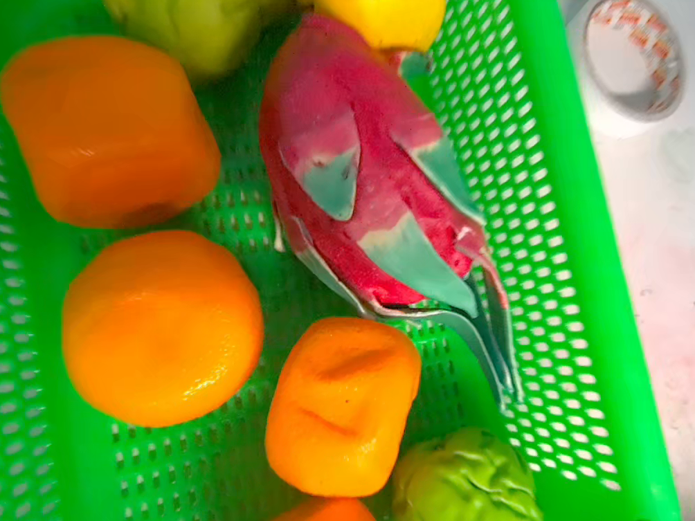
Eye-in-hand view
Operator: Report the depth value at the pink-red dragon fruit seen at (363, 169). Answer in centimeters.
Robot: Estimated at 18.2 centimeters.
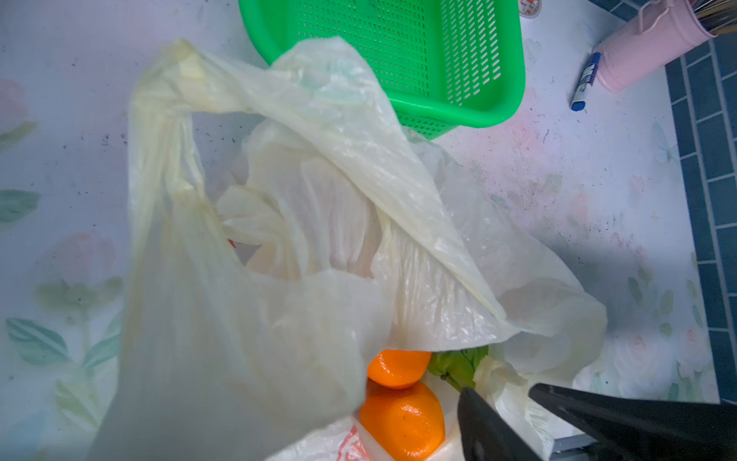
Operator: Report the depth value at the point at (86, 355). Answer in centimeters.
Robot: Estimated at 20.6 centimeters.
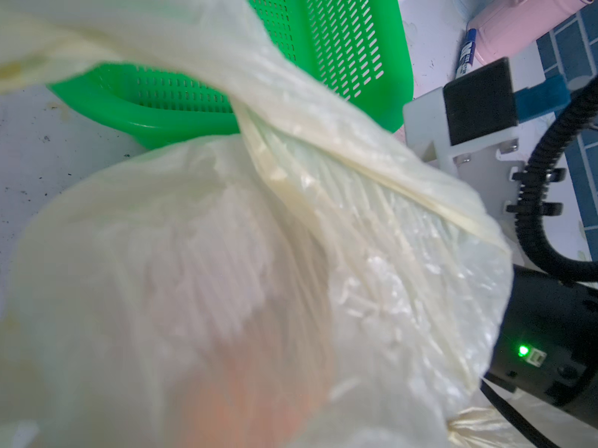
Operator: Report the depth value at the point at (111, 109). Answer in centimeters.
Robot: Estimated at 11.5 centimeters.
